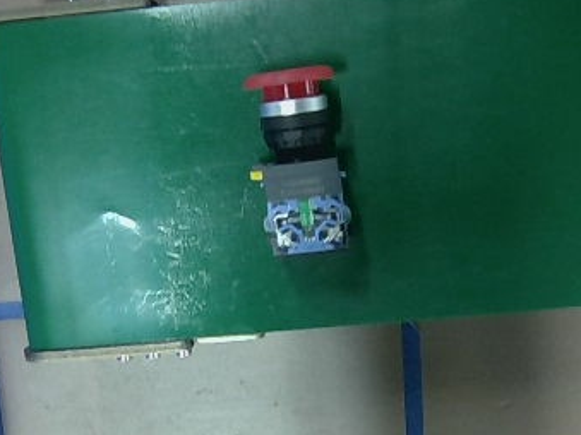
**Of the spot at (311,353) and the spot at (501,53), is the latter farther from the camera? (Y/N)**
N

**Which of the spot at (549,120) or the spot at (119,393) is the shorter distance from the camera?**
The spot at (549,120)

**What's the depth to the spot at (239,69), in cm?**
Around 36 centimetres

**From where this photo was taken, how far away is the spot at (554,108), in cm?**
Around 35 centimetres

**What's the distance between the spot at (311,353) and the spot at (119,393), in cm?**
Around 11 centimetres

